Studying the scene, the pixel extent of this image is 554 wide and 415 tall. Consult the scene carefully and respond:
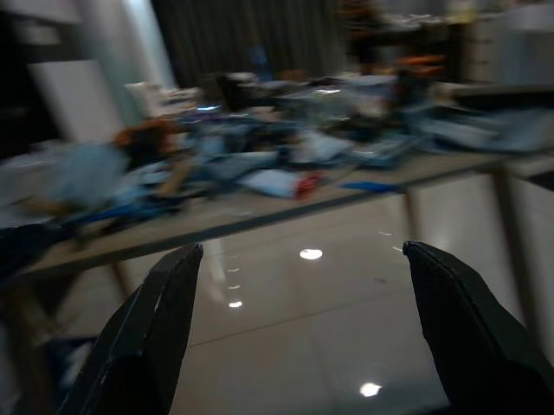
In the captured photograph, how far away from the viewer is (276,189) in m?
0.508

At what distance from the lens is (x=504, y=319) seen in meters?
0.072

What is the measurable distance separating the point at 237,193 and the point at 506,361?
487mm

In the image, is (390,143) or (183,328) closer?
(183,328)

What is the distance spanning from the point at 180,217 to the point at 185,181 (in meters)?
0.109

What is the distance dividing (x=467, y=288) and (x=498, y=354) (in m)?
0.015

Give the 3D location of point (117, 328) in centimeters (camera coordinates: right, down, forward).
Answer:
(-3.2, 2.5, 7.0)

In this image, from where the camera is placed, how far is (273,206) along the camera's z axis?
0.478 meters

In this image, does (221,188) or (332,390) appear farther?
(332,390)

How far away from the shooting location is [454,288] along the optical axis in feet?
0.265

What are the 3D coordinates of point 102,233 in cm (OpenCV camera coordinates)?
(-25.5, 4.6, 51.6)

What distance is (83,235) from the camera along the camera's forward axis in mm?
523

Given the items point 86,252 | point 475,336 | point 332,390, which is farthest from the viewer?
point 332,390

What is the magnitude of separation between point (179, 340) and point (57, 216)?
59.1 centimetres

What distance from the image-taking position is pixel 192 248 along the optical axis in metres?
0.121

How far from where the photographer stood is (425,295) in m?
0.093

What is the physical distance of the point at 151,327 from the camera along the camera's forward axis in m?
0.071

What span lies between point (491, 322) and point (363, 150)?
0.525m

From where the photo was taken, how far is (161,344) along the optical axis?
75mm

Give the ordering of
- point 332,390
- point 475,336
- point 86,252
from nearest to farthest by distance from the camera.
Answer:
point 475,336 < point 86,252 < point 332,390

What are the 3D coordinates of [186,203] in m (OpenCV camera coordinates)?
(-0.137, 0.003, 0.539)

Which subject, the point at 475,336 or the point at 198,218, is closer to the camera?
the point at 475,336

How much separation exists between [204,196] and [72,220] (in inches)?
8.27
